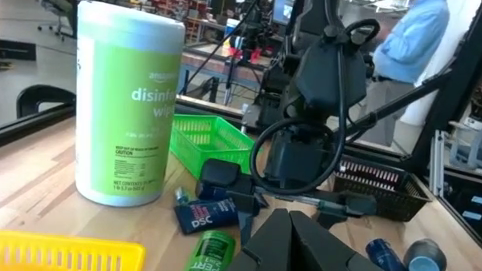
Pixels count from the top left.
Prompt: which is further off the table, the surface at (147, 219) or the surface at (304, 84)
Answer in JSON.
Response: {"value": "surface at (304, 84)"}

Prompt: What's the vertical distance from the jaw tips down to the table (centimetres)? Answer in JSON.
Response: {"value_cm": 18.5}

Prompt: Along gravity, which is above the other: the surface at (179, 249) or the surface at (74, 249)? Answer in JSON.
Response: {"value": "surface at (74, 249)"}

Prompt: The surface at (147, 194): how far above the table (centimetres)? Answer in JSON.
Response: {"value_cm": 1.6}

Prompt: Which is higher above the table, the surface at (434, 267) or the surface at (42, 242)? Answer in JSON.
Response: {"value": "surface at (42, 242)"}

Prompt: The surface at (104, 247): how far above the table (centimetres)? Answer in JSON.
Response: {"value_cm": 6.0}

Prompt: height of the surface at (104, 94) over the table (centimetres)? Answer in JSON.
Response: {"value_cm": 13.6}

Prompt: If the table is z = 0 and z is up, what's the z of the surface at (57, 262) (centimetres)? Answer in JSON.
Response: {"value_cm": 4.3}

